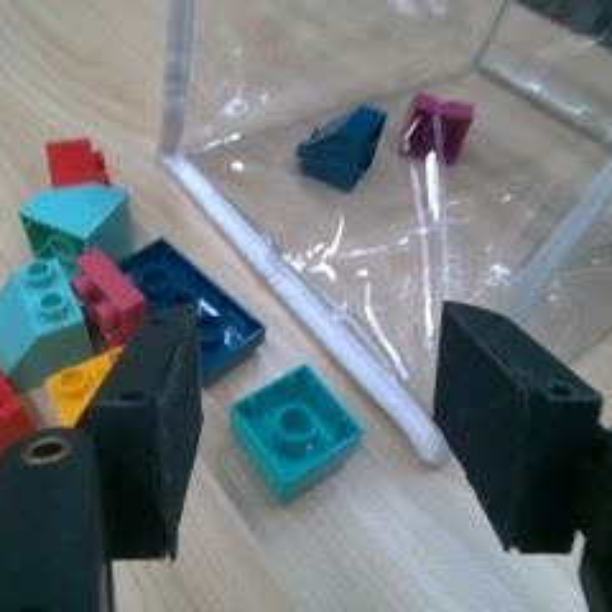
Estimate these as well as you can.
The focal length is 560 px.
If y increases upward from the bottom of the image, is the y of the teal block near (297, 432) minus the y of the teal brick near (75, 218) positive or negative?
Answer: negative
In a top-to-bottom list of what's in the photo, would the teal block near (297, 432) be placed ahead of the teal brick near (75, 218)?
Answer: no
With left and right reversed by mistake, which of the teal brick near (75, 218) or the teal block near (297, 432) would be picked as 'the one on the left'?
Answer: the teal block
